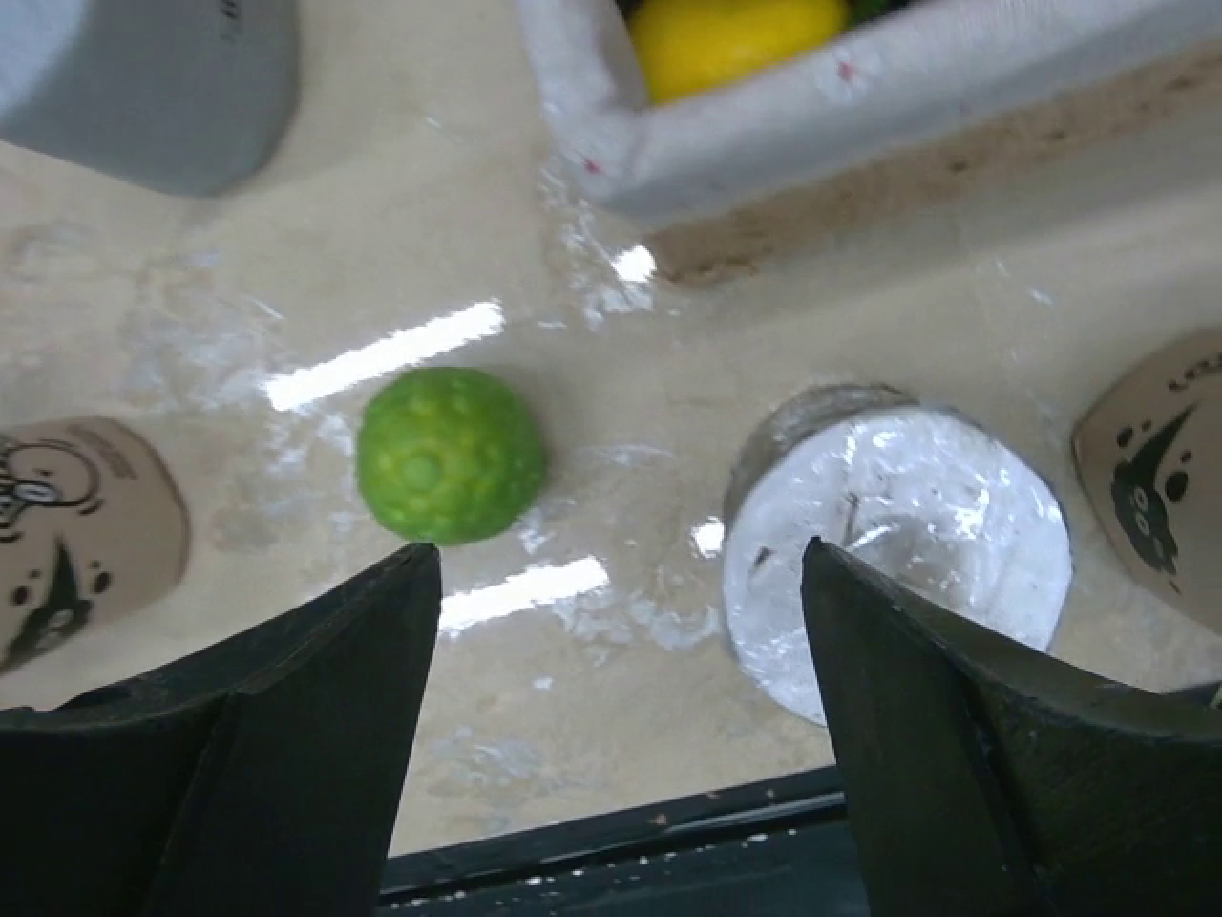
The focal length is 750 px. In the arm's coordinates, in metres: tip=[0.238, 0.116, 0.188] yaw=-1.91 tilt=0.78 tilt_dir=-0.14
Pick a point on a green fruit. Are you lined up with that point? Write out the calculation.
Green fruit: at (451, 457)
Spot straight below the gripper: (702, 465)
Gap right in the image: about -0.084 m
Gap up in the image: about 0.009 m
Image right, in the arm's axes = (cos(yaw), sin(yaw)) = (cos(-1.91), sin(-1.91)) = (-0.333, -0.943)
Image up, in the arm's axes = (-sin(yaw), cos(yaw)) = (0.943, -0.333)
Move = gap right * image right + gap up * image up = -0.084 * (-0.333, -0.943) + 0.009 * (0.943, -0.333) = (0.036, 0.076) m
Target = tip + move = (0.238, 0.116) + (0.036, 0.076) = (0.274, 0.192) m
Length of the move = sqrt(0.036^2 + 0.076^2) = 0.084 m
Lined up (within 0.02 m)? 0.084 >= 0.02, so no
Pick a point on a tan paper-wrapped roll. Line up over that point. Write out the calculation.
Tan paper-wrapped roll: at (96, 533)
Spot straight below the gripper: (702, 465)
Gap right in the image: about -0.254 m
Gap up in the image: about -0.029 m
Image right, in the arm's axes = (cos(yaw), sin(yaw)) = (cos(-1.91), sin(-1.91)) = (-0.333, -0.943)
Image up, in the arm's axes = (-sin(yaw), cos(yaw)) = (0.943, -0.333)
Move = gap right * image right + gap up * image up = -0.254 * (-0.333, -0.943) + (-0.029) * (0.943, -0.333) = (0.057, 0.249) m
Target = tip + move = (0.238, 0.116) + (0.057, 0.249) = (0.295, 0.365) m
Length of the move = sqrt(0.057^2 + 0.249^2) = 0.255 m
Lined up to begin with (within 0.02 m)? 0.255 >= 0.02, so no
